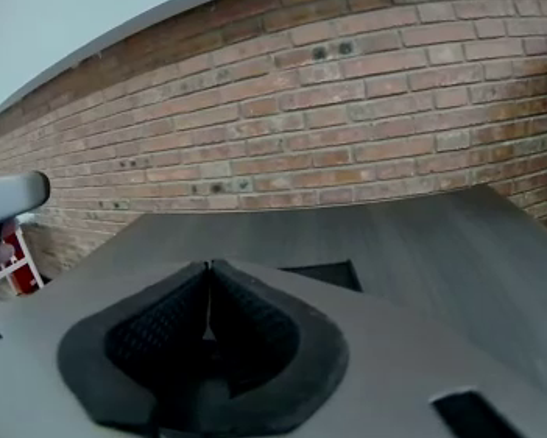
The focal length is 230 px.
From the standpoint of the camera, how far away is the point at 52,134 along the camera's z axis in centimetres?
72.9

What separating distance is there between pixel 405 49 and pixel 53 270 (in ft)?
7.063

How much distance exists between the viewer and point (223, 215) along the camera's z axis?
73.4cm

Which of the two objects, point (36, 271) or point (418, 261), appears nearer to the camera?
point (418, 261)

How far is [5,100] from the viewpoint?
1.832 ft

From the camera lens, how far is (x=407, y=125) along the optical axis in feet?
1.823

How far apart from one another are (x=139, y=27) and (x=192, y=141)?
0.388m

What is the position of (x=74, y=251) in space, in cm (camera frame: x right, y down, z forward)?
(-108.0, 26.2, 106.7)

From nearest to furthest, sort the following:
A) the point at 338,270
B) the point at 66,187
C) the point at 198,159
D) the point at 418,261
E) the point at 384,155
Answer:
1. the point at 338,270
2. the point at 418,261
3. the point at 384,155
4. the point at 198,159
5. the point at 66,187

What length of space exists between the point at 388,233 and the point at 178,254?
19.28 inches

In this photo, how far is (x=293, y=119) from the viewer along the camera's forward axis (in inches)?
23.18

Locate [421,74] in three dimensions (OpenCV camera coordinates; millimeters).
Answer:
(390, -322, 488)

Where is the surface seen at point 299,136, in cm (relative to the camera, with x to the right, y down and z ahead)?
(7.6, -21.4, 60.9)

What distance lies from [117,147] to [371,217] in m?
0.850

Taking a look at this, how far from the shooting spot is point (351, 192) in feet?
2.178

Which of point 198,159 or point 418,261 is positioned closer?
point 418,261

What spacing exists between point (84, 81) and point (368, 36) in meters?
0.967

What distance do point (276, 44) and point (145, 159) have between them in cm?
57.0

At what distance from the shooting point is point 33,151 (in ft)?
2.627

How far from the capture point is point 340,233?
0.577m

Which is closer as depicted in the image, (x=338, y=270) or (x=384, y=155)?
(x=338, y=270)

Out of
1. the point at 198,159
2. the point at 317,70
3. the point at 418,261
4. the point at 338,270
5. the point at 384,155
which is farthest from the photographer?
the point at 198,159

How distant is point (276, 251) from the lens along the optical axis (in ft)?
1.812
